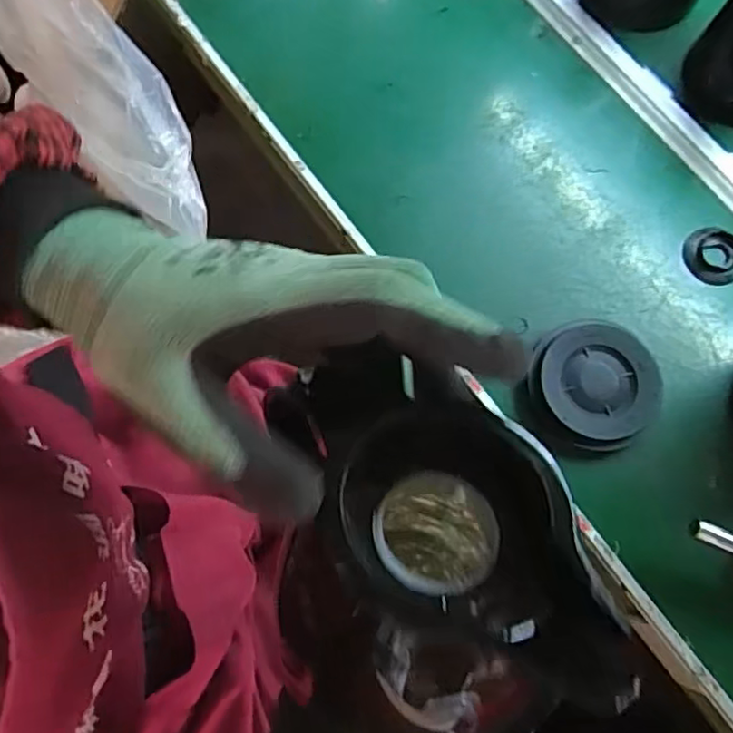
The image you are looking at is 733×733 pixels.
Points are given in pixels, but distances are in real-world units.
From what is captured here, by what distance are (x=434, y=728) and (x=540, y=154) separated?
1.913ft

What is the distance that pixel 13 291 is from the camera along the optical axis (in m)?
0.244

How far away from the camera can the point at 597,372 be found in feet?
1.961

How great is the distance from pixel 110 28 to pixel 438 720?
58.6 cm

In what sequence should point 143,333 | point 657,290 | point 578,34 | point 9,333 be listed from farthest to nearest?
point 578,34, point 657,290, point 9,333, point 143,333

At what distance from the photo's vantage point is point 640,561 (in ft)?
1.896

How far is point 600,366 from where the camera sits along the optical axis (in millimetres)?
598

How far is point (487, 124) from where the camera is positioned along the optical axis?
684 mm

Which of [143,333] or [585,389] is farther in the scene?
[585,389]

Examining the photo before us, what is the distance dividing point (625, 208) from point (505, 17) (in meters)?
0.282

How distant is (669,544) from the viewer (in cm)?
58.4

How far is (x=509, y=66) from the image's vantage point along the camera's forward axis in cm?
71.0

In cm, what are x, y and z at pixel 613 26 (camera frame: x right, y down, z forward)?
(28.7, -39.7, 73.7)

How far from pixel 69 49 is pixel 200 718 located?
0.589 m

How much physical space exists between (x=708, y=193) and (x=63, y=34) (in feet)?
2.198

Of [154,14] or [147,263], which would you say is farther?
[154,14]

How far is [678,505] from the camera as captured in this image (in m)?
0.597

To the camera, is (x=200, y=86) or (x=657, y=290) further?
(x=200, y=86)

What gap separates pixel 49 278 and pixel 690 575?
0.582m

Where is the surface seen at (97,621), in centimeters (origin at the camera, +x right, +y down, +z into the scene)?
(-13.0, 12.3, 29.4)

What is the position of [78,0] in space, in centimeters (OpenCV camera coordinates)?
(-25.0, -31.8, 51.8)

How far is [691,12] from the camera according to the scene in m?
0.707

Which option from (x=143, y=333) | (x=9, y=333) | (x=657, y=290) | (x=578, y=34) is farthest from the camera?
(x=578, y=34)
